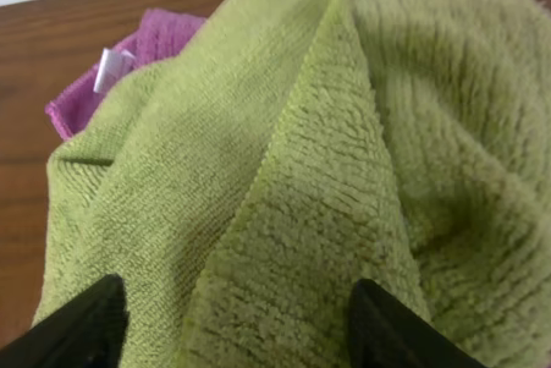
Would the white tag @ (115,62) sit on the right once the photo is rotated through 180 degrees?

yes

To move the cloth @ (417,195) toward the middle of the image, do I slide it left or right?

left

Suppose someone nudged the white tag @ (115,62) farther from the gripper. In the camera's view, would it shift right or left?

left

